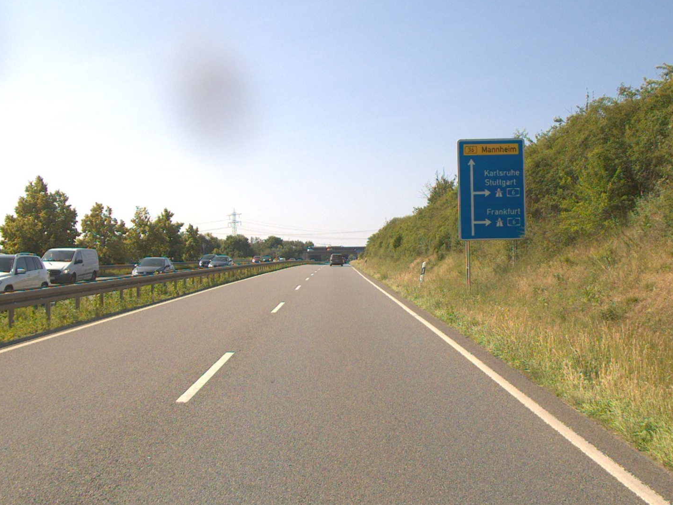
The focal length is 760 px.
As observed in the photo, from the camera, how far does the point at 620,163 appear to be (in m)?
22.1

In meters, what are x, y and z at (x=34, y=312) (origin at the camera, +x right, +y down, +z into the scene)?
(-6.35, 1.21, 16.15)

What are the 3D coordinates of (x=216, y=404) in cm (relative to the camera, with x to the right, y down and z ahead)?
(-119, 145, 764)

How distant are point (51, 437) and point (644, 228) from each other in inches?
645

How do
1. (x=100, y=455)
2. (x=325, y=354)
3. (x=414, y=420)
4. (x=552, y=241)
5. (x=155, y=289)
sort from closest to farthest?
(x=100, y=455) → (x=414, y=420) → (x=325, y=354) → (x=552, y=241) → (x=155, y=289)

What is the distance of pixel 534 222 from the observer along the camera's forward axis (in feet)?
82.1

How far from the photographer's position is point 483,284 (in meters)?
26.1

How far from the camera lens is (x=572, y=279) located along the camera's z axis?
20295mm

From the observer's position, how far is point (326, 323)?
1639 cm

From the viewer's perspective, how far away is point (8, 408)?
7571mm

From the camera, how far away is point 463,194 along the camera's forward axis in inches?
1120

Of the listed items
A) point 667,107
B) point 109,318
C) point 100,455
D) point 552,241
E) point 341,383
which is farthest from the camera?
point 552,241

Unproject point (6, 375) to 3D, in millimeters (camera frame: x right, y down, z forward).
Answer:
(-4064, 1444, 9454)

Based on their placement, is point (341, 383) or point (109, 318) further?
point (109, 318)

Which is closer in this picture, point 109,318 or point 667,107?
point 109,318

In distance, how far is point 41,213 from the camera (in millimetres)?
55593

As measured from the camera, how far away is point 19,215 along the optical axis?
5673 centimetres

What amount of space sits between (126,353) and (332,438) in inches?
240

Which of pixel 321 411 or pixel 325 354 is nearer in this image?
pixel 321 411

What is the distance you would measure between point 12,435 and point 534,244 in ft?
68.5

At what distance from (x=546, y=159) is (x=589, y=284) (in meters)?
11.3

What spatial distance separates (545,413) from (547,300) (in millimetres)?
13245

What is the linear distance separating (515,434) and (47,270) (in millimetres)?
22008
